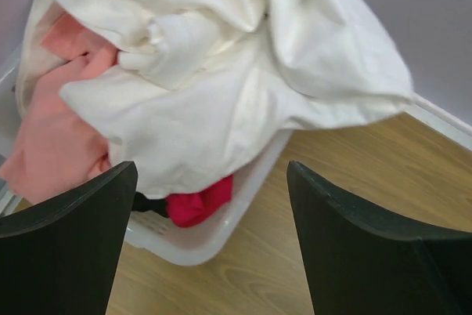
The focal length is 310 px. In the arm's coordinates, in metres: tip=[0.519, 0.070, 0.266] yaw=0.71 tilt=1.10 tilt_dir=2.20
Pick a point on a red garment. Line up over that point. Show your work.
Red garment: pixel (189, 209)
Where the gripper would land: (195, 182)
Gap right in the picture ~ -0.003 m
Gap up in the picture ~ -0.024 m
Picture right, in the arm's axes = (cos(yaw), sin(yaw)) = (cos(0.71), sin(0.71)) = (0.758, 0.652)
Picture up, in the arm's axes = (-sin(yaw), cos(yaw)) = (-0.652, 0.758)
Move = gap right * picture right + gap up * picture up = -0.003 * (0.758, 0.652) + (-0.024) * (-0.652, 0.758) = (0.013, -0.020) m
Goal = tip + move = (0.519, 0.070) + (0.013, -0.020) = (0.532, 0.050) m
Length of the move = sqrt(0.013**2 + (-0.020)**2) = 0.024 m
Lined up to begin with (within 0.02 m)? 0.024 >= 0.02, so no
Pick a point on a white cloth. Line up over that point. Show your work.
White cloth: pixel (210, 77)
Where the gripper would land: (195, 182)
Gap right in the picture ~ 0.007 m
Gap up in the picture ~ 0.079 m
Picture right, in the arm's axes = (cos(yaw), sin(yaw)) = (cos(0.71), sin(0.71)) = (0.758, 0.652)
Picture up, in the arm's axes = (-sin(yaw), cos(yaw)) = (-0.652, 0.758)
Move = gap right * picture right + gap up * picture up = 0.007 * (0.758, 0.652) + 0.079 * (-0.652, 0.758) = (-0.046, 0.064) m
Goal = tip + move = (0.519, 0.070) + (-0.046, 0.064) = (0.473, 0.134) m
Length of the move = sqrt((-0.046)**2 + 0.064**2) = 0.079 m
Lined up to begin with (within 0.02 m)? 0.079 >= 0.02, so no
